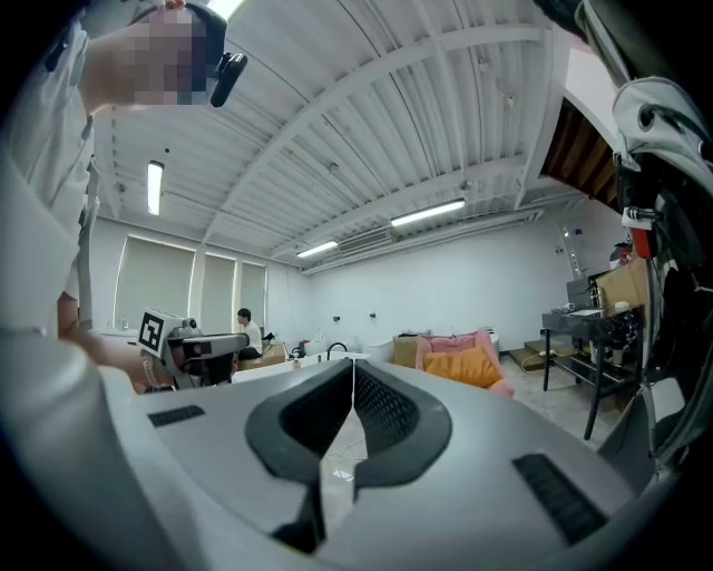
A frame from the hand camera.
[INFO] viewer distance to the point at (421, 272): 11.9 feet
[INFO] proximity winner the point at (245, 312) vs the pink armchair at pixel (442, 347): the pink armchair at pixel (442, 347)
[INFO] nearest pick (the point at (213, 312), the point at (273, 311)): the point at (213, 312)
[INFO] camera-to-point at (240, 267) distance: 12.0 feet
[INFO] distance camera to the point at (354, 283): 14.9 feet
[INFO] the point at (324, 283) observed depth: 16.8 feet
